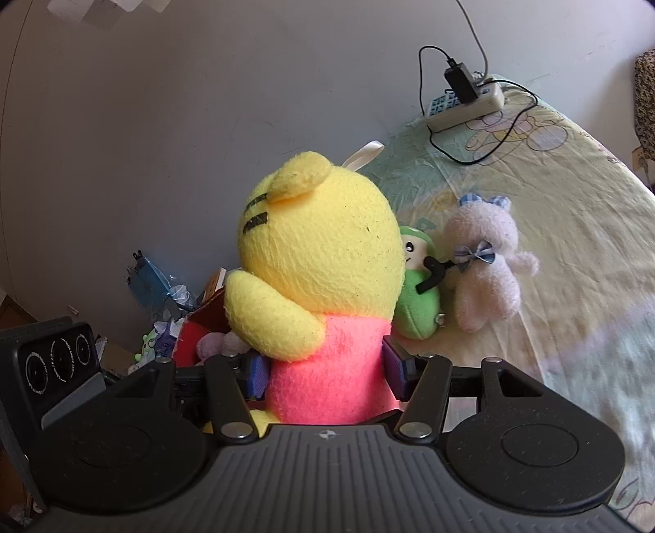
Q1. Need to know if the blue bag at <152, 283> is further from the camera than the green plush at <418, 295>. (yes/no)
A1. yes

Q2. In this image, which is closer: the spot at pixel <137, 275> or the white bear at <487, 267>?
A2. the white bear at <487, 267>

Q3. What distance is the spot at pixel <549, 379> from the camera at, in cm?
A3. 18.7 cm

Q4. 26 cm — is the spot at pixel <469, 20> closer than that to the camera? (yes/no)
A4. no

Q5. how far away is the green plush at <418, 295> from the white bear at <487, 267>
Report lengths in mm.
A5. 73 mm

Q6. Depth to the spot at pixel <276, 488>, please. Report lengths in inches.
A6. 1.6 in

